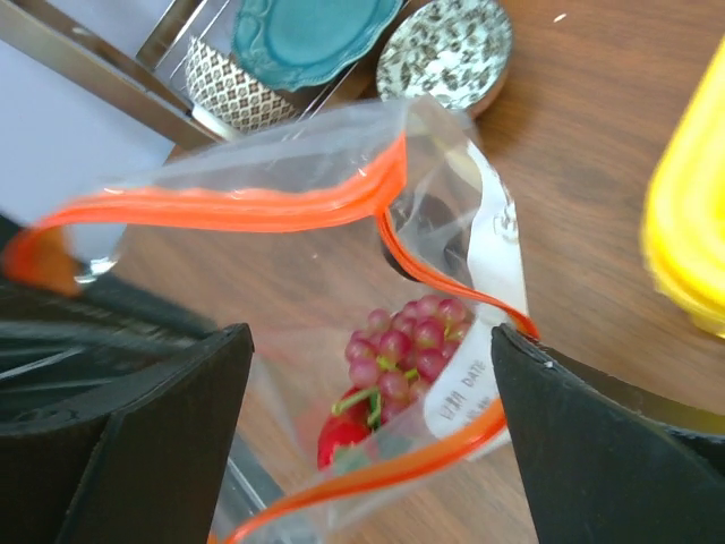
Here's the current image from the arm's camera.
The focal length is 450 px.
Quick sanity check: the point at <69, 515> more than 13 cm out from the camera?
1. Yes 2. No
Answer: 2
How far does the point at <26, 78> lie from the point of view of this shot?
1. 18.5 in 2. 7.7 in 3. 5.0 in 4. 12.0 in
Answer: 1
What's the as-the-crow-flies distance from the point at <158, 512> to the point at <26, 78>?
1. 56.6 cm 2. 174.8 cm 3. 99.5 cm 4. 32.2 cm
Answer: 1
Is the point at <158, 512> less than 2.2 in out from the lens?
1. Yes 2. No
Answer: 2
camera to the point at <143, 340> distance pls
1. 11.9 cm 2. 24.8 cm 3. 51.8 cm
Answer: 1
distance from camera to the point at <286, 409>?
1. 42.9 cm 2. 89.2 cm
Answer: 1
